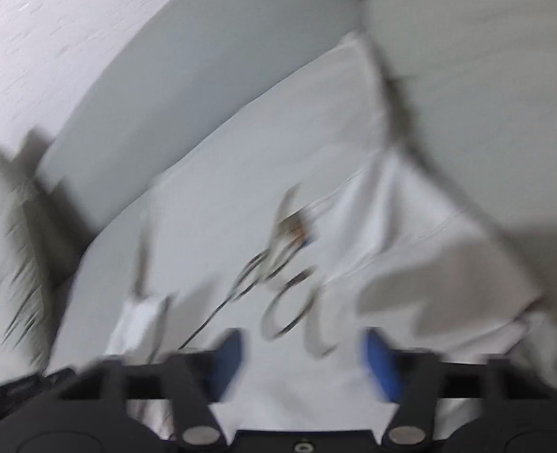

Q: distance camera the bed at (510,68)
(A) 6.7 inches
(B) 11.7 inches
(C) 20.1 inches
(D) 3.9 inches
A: A
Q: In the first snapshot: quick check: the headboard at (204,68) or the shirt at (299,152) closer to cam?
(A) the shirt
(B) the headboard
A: A
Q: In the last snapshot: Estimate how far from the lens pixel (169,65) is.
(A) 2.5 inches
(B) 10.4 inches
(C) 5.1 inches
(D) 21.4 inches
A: D
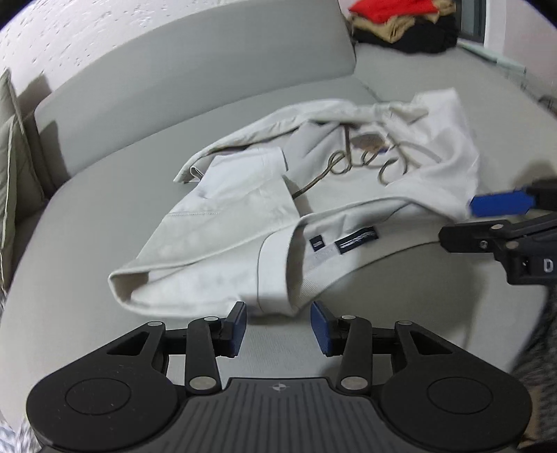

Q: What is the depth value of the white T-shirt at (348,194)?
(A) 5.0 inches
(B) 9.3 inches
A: B
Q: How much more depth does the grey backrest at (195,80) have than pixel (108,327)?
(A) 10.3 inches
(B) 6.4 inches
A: A
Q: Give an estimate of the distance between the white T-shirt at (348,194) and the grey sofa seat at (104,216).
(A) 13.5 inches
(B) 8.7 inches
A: A
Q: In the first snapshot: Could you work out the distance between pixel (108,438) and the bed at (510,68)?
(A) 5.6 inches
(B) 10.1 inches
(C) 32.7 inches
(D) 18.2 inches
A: B
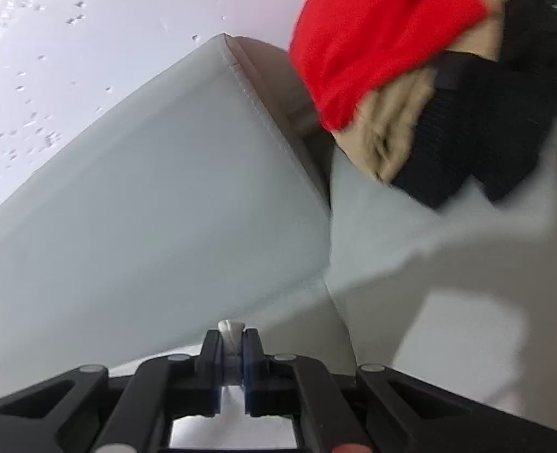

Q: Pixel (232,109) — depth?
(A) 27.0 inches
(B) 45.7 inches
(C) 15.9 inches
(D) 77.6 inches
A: C
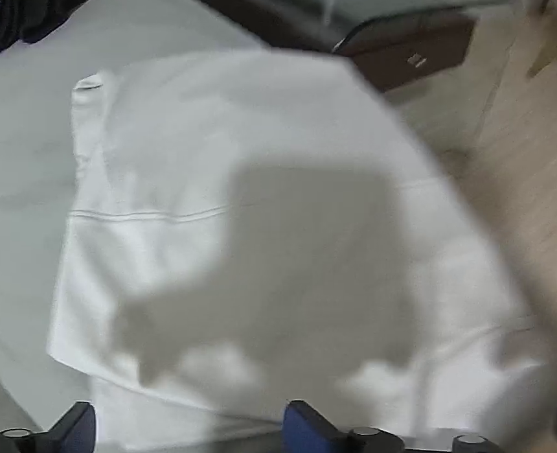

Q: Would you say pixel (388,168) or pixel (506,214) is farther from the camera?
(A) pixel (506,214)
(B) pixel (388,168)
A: A
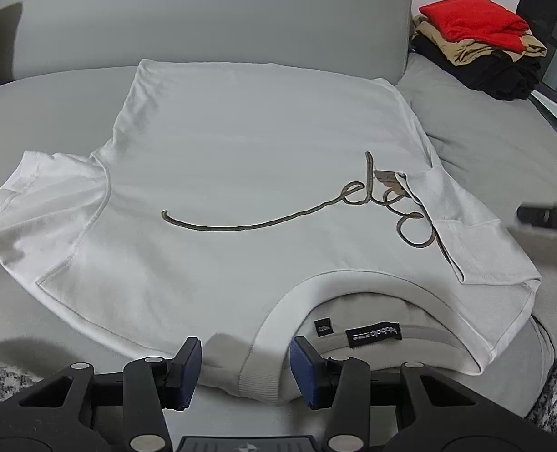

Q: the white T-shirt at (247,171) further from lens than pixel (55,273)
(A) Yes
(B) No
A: A
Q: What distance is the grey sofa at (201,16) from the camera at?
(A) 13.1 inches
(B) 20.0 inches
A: B
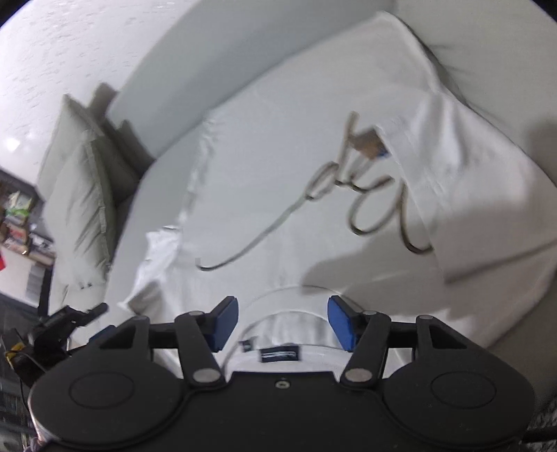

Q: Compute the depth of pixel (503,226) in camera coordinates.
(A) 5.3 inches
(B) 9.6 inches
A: A
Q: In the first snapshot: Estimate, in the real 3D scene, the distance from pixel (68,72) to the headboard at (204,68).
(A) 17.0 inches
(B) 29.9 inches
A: A
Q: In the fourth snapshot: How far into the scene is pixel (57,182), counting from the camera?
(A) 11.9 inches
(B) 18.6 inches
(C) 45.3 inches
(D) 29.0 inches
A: A
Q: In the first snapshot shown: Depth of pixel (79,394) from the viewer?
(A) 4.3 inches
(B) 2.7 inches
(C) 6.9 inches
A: B
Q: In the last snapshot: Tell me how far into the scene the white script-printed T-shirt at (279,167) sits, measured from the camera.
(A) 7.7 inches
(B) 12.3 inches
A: B
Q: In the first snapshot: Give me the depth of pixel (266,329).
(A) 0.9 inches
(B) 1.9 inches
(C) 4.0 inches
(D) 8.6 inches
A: D
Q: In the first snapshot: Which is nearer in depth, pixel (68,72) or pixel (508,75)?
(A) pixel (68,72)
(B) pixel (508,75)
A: B
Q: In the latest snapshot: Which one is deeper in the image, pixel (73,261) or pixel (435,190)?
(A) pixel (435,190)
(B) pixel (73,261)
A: B
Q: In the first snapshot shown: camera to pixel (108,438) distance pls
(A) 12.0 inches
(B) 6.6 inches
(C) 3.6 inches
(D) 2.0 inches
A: D
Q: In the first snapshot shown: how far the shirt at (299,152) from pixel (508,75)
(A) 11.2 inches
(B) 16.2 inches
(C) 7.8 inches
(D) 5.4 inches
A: C
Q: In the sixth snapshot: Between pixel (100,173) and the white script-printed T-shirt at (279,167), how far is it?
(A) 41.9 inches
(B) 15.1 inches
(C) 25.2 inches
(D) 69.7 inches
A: C
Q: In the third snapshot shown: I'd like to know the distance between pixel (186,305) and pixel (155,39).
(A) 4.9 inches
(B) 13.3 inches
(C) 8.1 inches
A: B
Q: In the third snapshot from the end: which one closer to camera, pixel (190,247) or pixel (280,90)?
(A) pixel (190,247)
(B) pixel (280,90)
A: A
